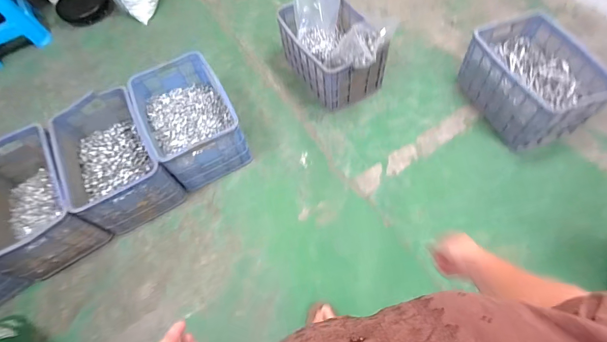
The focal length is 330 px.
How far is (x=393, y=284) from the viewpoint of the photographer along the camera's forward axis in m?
1.31

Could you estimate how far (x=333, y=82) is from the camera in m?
1.48

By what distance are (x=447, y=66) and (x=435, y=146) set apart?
51.7 centimetres

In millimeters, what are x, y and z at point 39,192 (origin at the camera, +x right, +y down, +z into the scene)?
(-1185, 96, 1491)

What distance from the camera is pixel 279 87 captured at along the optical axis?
69.32 inches

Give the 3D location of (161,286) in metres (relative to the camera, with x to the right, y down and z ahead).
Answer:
(-0.570, 0.462, 1.325)

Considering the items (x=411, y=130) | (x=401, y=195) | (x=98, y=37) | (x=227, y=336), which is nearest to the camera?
(x=227, y=336)

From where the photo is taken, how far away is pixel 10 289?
1361mm

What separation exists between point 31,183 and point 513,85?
2.16 meters

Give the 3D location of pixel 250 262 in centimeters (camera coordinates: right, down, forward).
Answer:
(-22.2, 38.5, 138.5)

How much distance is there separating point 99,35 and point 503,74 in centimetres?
226.7

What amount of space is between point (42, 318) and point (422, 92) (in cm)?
192.8

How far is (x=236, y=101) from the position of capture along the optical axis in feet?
5.68

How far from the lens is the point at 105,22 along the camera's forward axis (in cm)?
210.2

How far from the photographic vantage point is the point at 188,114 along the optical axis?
1523 millimetres

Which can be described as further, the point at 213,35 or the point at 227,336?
the point at 213,35

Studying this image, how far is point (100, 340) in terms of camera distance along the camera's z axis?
1251 mm

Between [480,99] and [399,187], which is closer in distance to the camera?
[399,187]

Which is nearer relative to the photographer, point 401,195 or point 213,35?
point 401,195

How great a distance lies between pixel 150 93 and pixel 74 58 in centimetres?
81.6

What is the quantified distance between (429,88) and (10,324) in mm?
2003

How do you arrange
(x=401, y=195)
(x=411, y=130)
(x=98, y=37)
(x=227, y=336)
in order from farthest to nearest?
1. (x=98, y=37)
2. (x=411, y=130)
3. (x=401, y=195)
4. (x=227, y=336)

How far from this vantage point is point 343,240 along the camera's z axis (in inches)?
55.62
